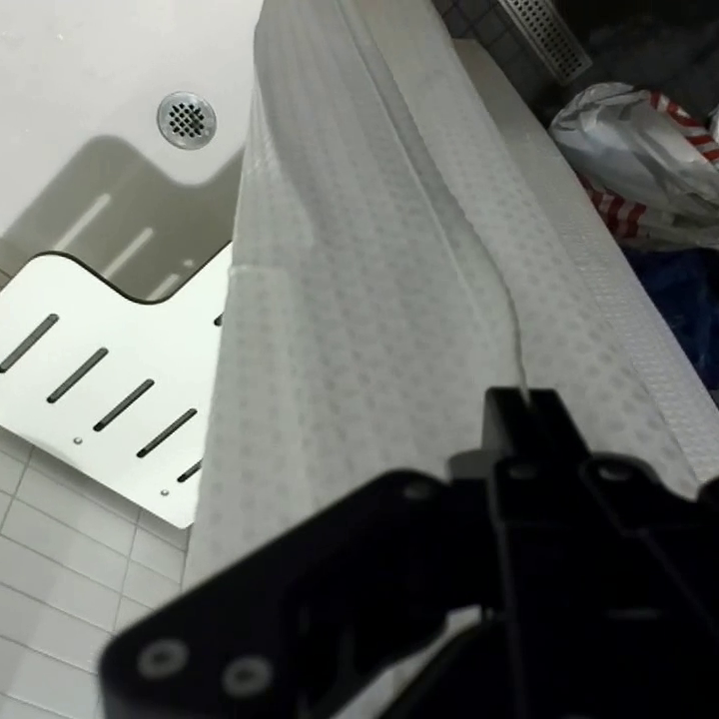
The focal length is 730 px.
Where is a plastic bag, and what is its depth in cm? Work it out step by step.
Position in the image: (661, 178)
Edge pixels: (604, 84), (703, 247)
Size in pixels = sqrt((703 - 604)^2 + (247 - 84)^2) = 191 px
Physical size: about 38.9 cm
Depth = focal length * physical size / size in pixels = 730 * 38.9 / 191 = 148.7 cm
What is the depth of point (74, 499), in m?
1.33
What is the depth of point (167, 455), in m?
1.34
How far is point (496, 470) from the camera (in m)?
0.13
